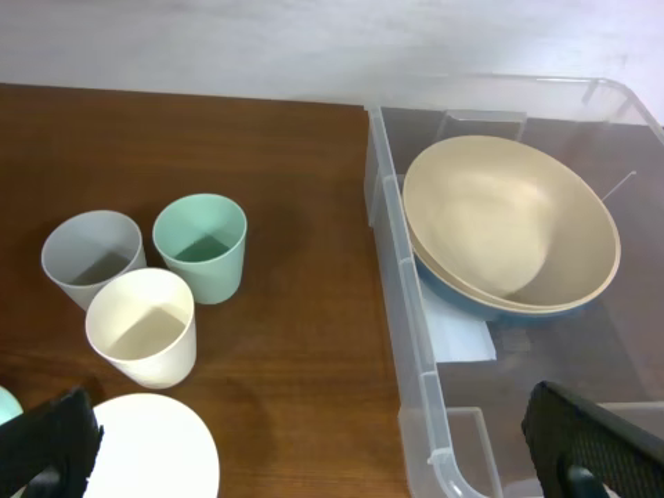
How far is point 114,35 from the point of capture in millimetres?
553

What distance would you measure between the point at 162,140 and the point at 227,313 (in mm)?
267

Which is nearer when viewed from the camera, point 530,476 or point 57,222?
point 530,476

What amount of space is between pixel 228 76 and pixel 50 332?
1.277 ft

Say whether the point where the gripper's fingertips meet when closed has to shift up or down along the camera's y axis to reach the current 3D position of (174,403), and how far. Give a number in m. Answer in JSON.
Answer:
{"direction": "down", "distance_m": 0.077}

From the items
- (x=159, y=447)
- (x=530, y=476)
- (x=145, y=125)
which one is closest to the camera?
(x=159, y=447)

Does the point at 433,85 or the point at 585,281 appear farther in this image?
the point at 433,85

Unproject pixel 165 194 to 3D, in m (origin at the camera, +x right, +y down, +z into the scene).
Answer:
(-0.189, -0.062, 0.501)

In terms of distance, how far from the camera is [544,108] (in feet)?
1.597

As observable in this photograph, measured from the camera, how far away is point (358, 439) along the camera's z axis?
0.361 m

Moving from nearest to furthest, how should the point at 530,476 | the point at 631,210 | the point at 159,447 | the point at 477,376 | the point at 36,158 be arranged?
the point at 159,447, the point at 530,476, the point at 477,376, the point at 631,210, the point at 36,158

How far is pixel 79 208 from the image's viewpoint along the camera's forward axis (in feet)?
1.571

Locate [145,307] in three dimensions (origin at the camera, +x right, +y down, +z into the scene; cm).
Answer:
(-15.5, 4.9, 36.8)

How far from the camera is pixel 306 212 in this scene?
50.4cm

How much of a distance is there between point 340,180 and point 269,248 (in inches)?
5.22

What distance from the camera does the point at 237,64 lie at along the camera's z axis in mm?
587

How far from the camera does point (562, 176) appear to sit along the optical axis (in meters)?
0.471

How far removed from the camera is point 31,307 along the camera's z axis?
1.319 ft

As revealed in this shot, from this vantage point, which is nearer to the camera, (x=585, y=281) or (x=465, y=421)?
(x=465, y=421)

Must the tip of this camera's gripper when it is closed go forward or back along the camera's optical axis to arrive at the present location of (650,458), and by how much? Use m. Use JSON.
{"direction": "back", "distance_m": 0.031}

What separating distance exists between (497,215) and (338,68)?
284 mm

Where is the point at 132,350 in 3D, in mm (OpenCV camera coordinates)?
(-167, 85, 368)

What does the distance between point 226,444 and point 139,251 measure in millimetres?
168

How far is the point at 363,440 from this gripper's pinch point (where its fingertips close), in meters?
0.293

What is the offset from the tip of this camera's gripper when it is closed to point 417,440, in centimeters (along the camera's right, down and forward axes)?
(6.2, 9.6, 21.2)

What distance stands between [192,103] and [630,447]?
2.071ft

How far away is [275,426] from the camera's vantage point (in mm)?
361
